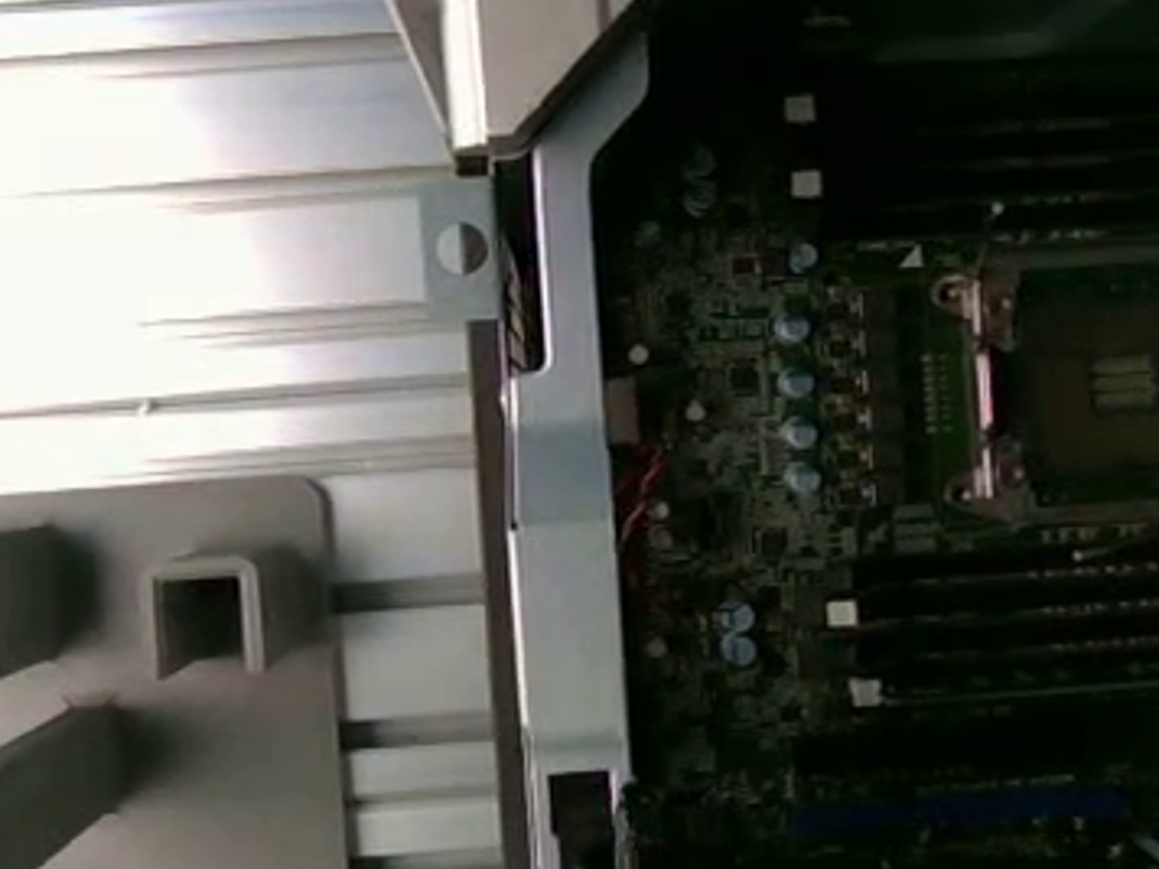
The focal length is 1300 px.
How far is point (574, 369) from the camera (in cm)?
22.1
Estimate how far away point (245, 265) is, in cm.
37.3
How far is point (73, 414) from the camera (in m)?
0.37
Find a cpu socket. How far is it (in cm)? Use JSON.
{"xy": [1118, 395], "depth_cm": 36.0}
